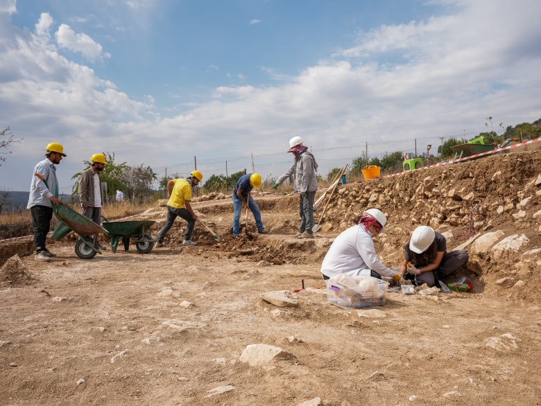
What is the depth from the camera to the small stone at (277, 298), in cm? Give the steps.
Edges: (261, 298), (296, 299)
True span parallel to the image plane ≈ 35.7 cm
Span in pixels = √((296 - 261)² + (299 - 298)²) = 35 px
Focal length ≈ 420 px
Depth = focal length × true span / span in pixels = 420 × 35.7 / 35 = 428.4 cm
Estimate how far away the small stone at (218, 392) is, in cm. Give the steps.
Edges: (205, 395), (235, 388)
True span parallel to the image plane ≈ 18.7 cm
Span in pixels = √((235 - 205)² + (395 - 388)²) = 31 px
Depth = focal length × true span / span in pixels = 420 × 18.7 / 31 = 253.4 cm
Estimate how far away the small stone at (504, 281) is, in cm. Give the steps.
Edges: (495, 283), (514, 279)
True span parallel to the image plane ≈ 23.5 cm
Span in pixels = √((514 - 495)² + (283 - 279)²) = 19 px
Depth = focal length × true span / span in pixels = 420 × 23.5 / 19 = 519.5 cm
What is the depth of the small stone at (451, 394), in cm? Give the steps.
Edges: (442, 395), (460, 394)
True span parallel to the image plane ≈ 10.6 cm
Span in pixels = √((460 - 442)² + (395 - 394)²) = 18 px
Depth = focal length × true span / span in pixels = 420 × 10.6 / 18 = 247.3 cm
